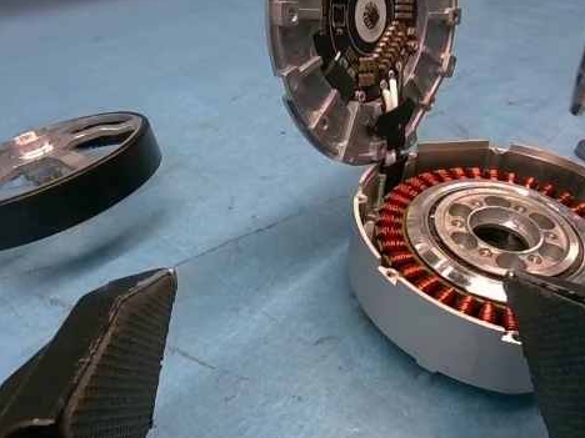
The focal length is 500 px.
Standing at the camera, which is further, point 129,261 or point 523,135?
point 523,135

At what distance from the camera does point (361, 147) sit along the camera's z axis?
156 millimetres

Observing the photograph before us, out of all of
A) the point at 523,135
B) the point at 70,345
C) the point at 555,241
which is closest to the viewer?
the point at 70,345

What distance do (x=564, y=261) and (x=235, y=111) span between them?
0.172 meters

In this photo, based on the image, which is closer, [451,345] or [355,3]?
[451,345]

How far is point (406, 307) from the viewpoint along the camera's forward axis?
0.403ft

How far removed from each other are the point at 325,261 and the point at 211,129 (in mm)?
103

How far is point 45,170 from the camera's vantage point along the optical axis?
167 millimetres

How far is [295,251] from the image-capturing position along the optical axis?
0.563 feet

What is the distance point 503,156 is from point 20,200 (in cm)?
15.8

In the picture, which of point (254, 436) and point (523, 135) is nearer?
point (254, 436)

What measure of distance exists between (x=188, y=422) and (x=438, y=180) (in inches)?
4.40

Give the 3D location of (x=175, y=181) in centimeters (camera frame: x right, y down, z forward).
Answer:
(-4.8, -1.5, 20.3)

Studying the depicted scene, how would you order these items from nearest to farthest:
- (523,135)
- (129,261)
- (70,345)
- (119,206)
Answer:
(70,345), (129,261), (119,206), (523,135)

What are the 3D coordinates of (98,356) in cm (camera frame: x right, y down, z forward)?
(-2.7, 1.9, 6.8)

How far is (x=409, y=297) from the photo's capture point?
0.121m

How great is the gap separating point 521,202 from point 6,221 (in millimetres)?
157

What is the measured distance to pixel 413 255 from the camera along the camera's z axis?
13.8 centimetres

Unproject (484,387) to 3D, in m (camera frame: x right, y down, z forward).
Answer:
(0.049, 0.044, 0.123)

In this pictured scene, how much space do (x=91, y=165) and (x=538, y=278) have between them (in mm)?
126

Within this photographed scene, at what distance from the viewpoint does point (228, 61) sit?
30.3cm

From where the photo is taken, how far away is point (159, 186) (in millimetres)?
200

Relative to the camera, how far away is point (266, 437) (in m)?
0.118
